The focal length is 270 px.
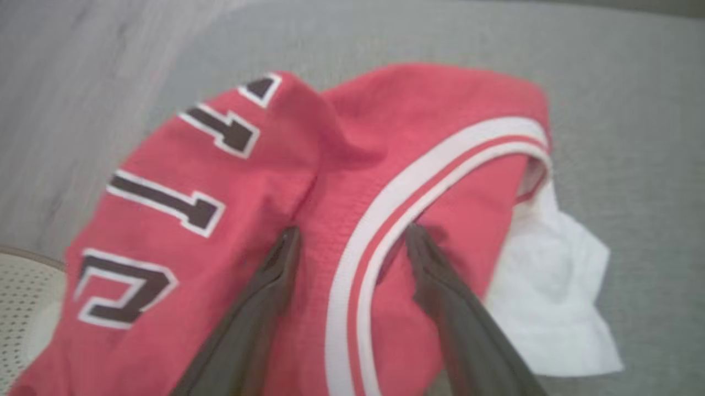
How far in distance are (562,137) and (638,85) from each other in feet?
0.20

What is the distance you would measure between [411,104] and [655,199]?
0.402 ft

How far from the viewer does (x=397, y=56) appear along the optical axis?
15.4cm

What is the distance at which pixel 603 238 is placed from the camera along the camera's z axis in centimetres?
11.4

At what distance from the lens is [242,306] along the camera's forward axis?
0.07 m

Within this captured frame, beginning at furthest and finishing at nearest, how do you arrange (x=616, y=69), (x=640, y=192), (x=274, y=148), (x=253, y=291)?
(x=616, y=69)
(x=640, y=192)
(x=274, y=148)
(x=253, y=291)

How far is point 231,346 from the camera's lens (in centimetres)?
6.0

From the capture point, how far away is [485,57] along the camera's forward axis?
148 mm

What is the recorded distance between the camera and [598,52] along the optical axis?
0.14m

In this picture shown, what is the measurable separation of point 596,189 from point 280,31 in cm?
20.1

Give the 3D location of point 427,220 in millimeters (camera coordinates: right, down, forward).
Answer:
(28, 4, 100)

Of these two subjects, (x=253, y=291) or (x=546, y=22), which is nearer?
(x=253, y=291)

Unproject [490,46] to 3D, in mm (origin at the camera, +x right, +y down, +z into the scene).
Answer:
(78, -93, 150)

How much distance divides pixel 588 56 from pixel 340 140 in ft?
0.51

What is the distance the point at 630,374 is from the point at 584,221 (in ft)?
0.21

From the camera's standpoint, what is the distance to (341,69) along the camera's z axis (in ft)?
0.51

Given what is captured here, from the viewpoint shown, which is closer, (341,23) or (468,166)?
(468,166)

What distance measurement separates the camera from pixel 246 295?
0.07 meters

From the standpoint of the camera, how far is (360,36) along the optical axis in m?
0.16

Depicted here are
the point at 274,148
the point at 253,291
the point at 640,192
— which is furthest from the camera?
the point at 640,192

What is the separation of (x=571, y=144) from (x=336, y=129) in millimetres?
116

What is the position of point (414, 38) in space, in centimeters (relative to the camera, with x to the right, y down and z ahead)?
(3.6, -10.2, 15.8)

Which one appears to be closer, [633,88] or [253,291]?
[253,291]
